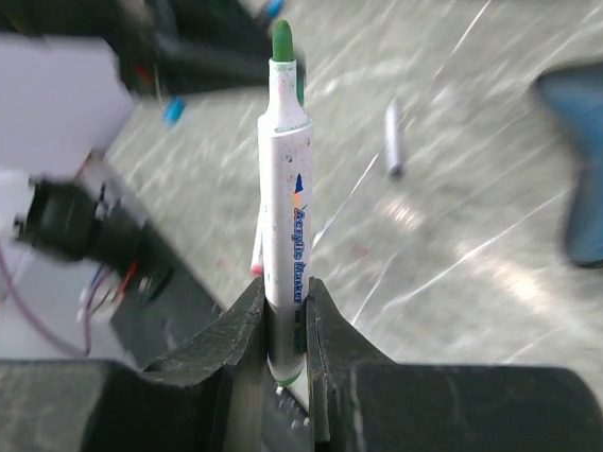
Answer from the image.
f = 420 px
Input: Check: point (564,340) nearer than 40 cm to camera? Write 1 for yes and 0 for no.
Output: 1
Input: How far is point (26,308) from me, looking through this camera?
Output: I'd estimate 69.0 cm.
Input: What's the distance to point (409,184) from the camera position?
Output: It's about 36.7 cm away.
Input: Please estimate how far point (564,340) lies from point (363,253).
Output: They're about 16.3 cm apart.
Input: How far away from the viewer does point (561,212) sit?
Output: 28.9 cm, roughly.
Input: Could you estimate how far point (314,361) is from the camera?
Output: I'd estimate 7.8 cm.
